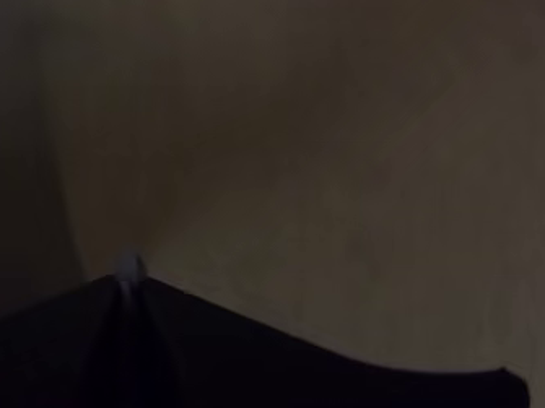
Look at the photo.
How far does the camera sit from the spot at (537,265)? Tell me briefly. Relative to the camera, the spot at (537,265) sits at a depth of 8.9in.
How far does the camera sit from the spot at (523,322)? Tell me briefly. Relative to the camera, the spot at (523,322) sits at a depth of 8.7in.
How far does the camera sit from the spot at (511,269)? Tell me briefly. Relative to the camera, the spot at (511,269) sits at a depth of 8.8in.
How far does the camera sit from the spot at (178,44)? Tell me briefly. Relative to the camera, the spot at (178,44) sits at a depth of 7.8in.
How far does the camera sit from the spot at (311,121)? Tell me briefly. Relative to the camera, the spot at (311,121) sits at a depth of 8.2in.
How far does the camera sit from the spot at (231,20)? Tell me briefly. Relative to the camera, the spot at (231,20) sits at a depth of 8.1in.
